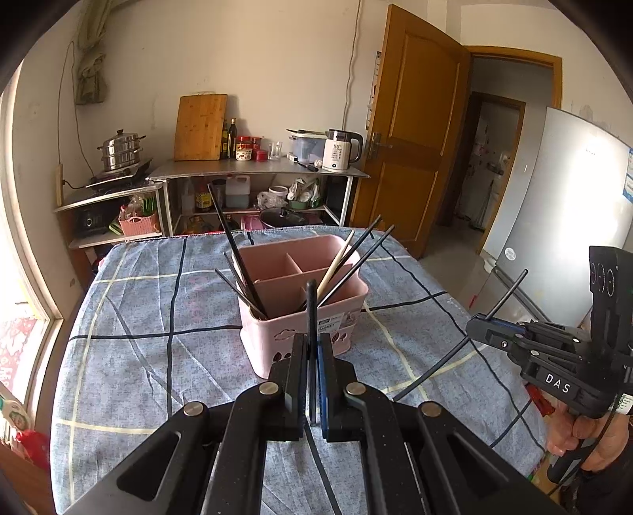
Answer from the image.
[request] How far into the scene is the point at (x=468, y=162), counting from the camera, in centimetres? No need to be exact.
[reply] 256 cm, roughly.
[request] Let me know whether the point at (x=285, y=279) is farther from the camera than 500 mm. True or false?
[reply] False
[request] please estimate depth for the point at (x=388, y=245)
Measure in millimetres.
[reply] About 639 mm from the camera.
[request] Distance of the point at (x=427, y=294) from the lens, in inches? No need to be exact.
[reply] It's roughly 19 in from the lens.
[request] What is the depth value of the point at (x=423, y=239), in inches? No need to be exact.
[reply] 76 in or so.
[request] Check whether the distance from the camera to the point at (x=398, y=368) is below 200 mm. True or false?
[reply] False
